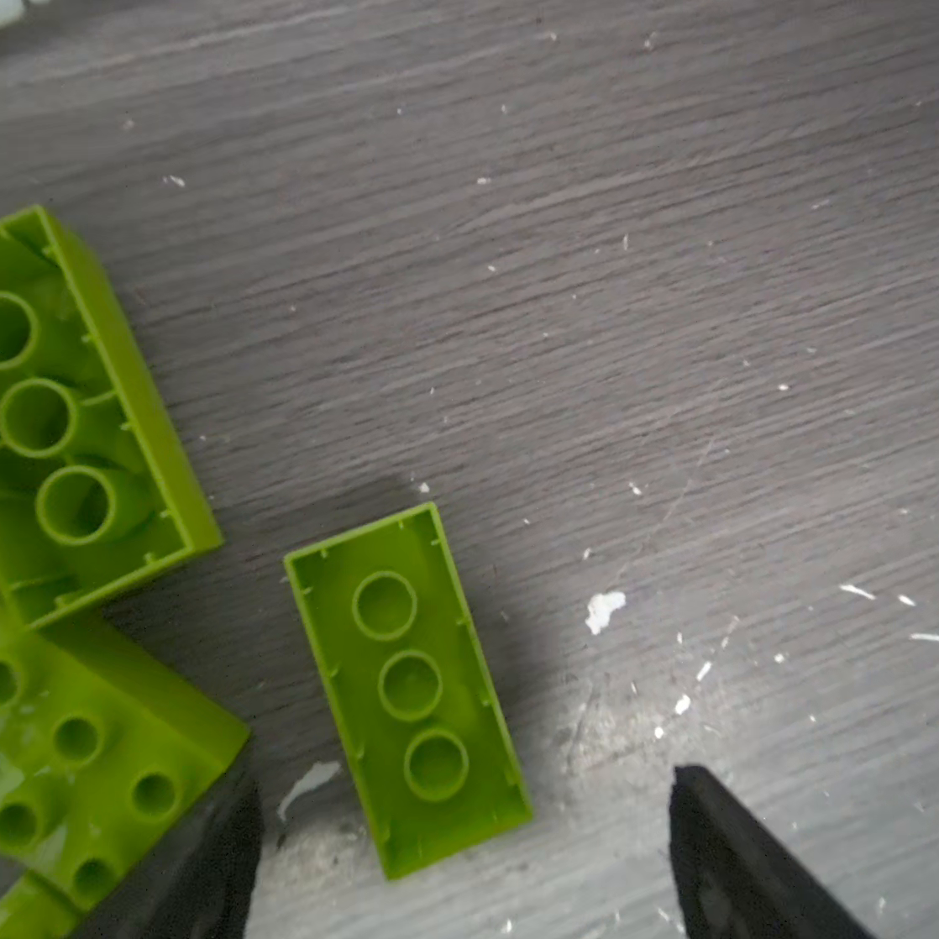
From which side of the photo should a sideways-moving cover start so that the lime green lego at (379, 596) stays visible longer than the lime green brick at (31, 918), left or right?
left
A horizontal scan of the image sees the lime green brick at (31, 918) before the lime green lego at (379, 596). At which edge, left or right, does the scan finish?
right
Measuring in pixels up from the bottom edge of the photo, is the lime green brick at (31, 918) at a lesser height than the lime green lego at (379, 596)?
yes
